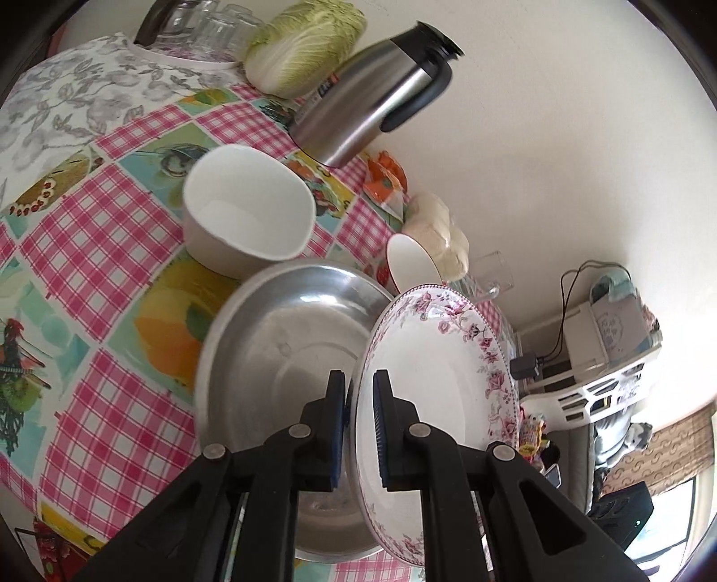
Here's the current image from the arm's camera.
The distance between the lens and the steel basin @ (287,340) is 0.202 meters.
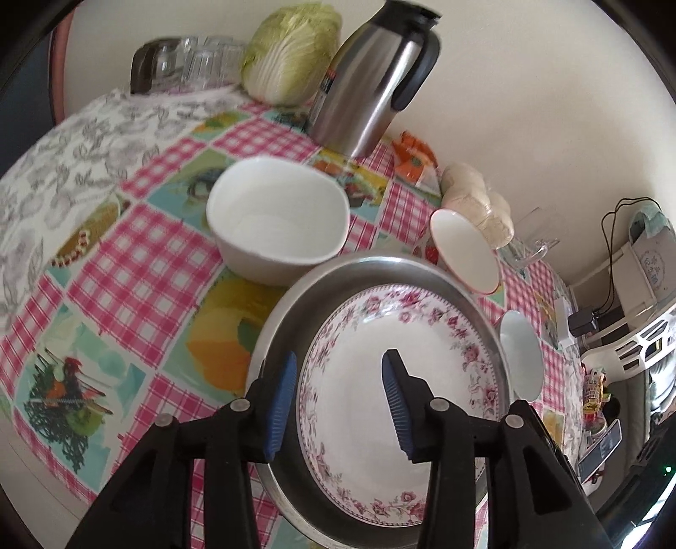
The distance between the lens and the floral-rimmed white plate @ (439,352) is 0.213 meters.
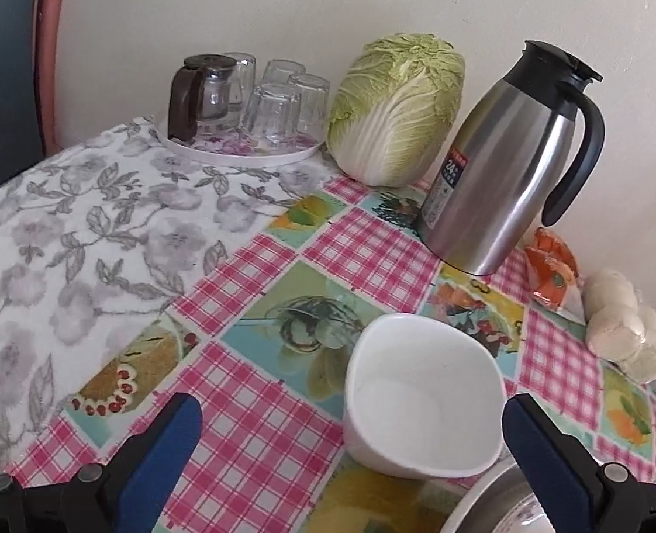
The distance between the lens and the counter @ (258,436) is 0.216 meters.
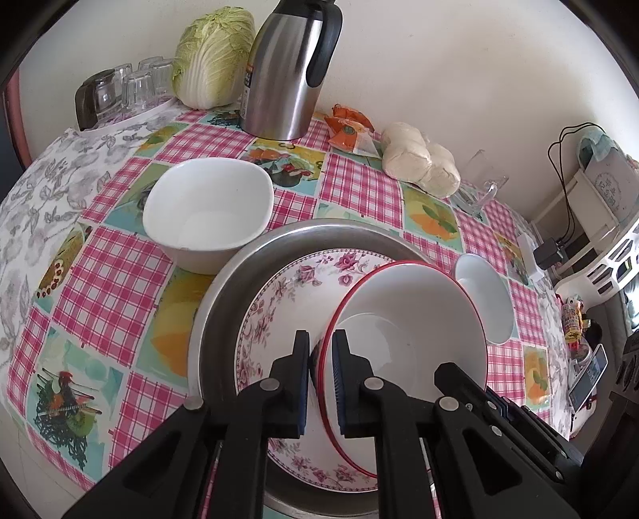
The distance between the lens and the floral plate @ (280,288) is 0.168 meters.
